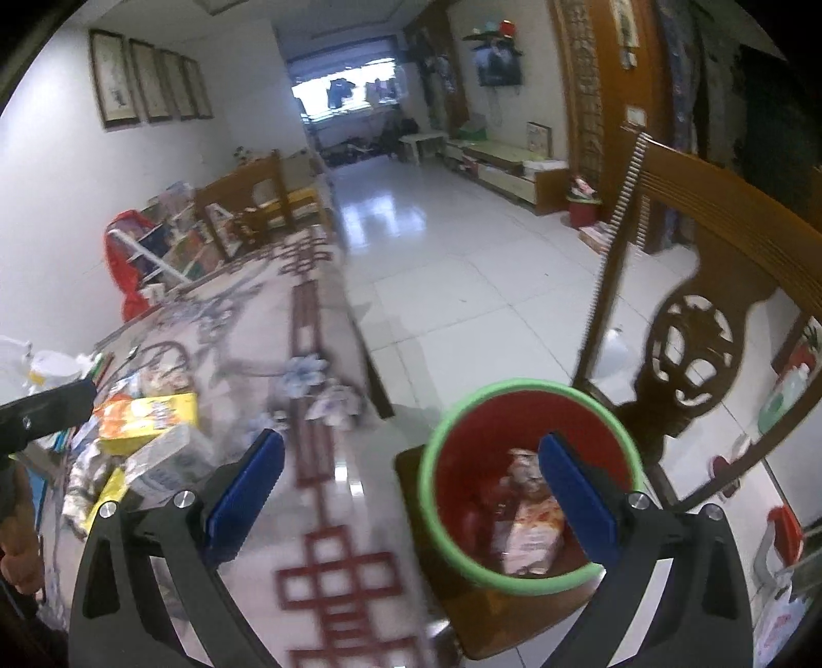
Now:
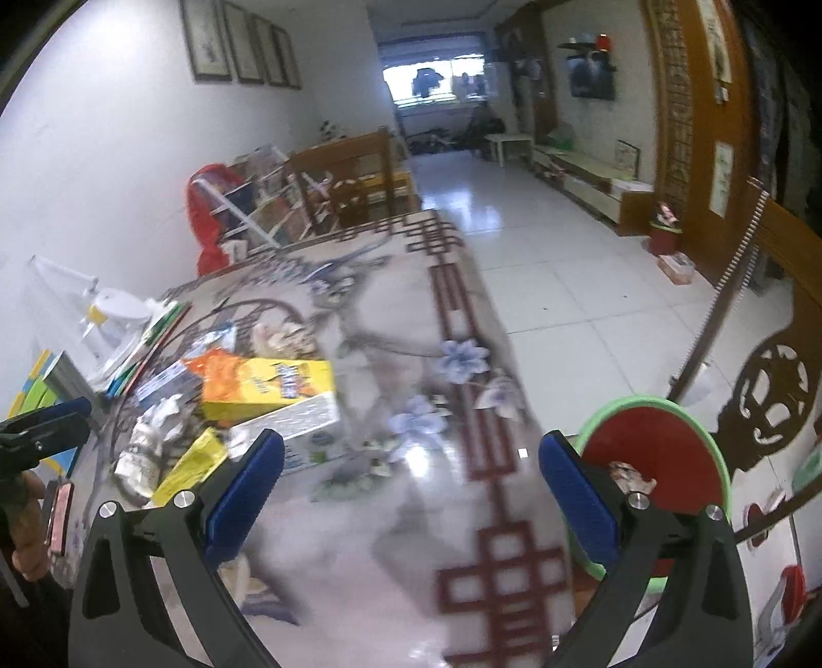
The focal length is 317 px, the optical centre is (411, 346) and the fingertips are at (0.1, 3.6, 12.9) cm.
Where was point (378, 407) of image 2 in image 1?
[235, 428]
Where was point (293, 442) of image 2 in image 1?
[163, 466]
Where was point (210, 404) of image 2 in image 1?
[106, 442]
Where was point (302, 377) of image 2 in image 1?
[170, 410]
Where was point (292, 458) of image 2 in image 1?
[169, 480]
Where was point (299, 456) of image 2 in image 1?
[174, 478]
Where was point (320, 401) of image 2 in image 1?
[178, 429]
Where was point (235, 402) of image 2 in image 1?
[122, 438]
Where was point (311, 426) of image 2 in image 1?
[170, 451]
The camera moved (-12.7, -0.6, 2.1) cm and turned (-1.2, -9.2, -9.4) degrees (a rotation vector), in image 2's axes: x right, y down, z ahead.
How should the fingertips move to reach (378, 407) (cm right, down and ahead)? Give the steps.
Match in image 1: (235, 428)
Lens distortion: too large to triangulate
Estimated depth ≈ 32.1 cm
Right of the camera = (x - centre x) · depth / focal length = (378 - 411) · 32.1 / 317 = -3.3 cm
Down from the camera = (y - centre y) · depth / focal length = (407 - 346) · 32.1 / 317 = 6.2 cm
Offset = (right, down, depth) - fingertips = (-3.3, 6.2, 32.1) - (0.1, 3.6, 12.9) = (-3.4, 2.6, 19.2) cm
Between the fingers? no
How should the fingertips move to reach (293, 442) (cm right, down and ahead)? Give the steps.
Match in image 1: (163, 466)
Lens distortion: too large to triangulate
Estimated depth ≈ 25.0 cm
Right of the camera ≈ -10.1 cm
Down from the camera ≈ 8.2 cm
Offset = (right, down, depth) - fingertips = (-10.1, 8.2, 25.0) - (0.1, 3.6, 12.9) = (-10.2, 4.6, 12.1) cm
Between the fingers? no
